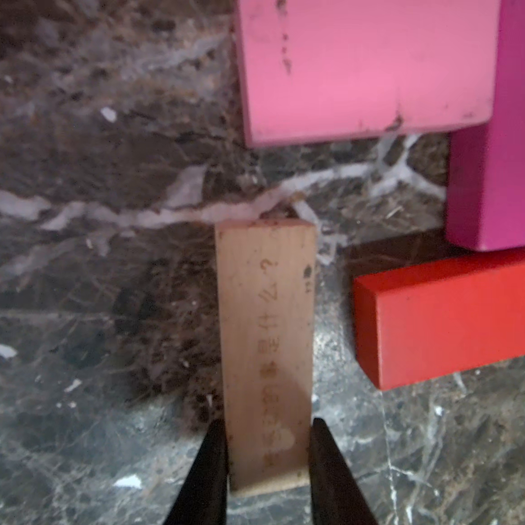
Gripper aimed at the red block at (445, 317), within 3 centimetres? Write 1 for yes and 0 for no.
=> 0
Along the approach direction, how far must the gripper still advance to reach the red block at (445, 317)? Measure in cm.
=> Around 0.8 centimetres to go.
how much left or right till im lined up with the pink block at (352, 68)
Measure in cm.
=> Best guess: 1.9 centimetres right.
How far does the hand have to reach forward to get level with the pink block at (352, 68)? Measure in cm.
=> About 1.6 centimetres, forward only.
What vertical jog, in the end effector's frame, puts the fingertips in line with the pink block at (352, 68)? Measure in cm.
=> Just 9.4 centimetres up.
